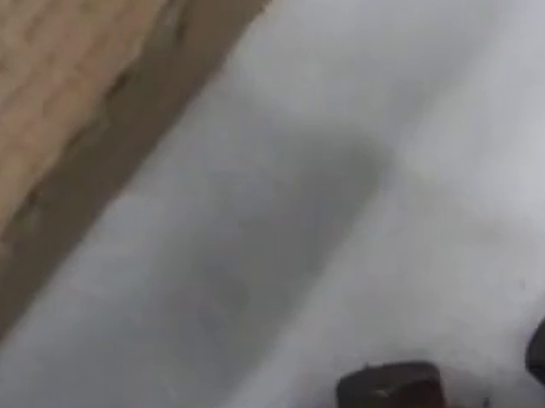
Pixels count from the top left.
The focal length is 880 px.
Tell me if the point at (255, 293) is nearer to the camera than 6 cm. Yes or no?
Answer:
no
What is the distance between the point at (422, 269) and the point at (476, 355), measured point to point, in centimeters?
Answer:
About 1.4 cm, straight-line.
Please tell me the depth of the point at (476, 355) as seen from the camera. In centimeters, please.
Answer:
It's about 12.2 cm away.
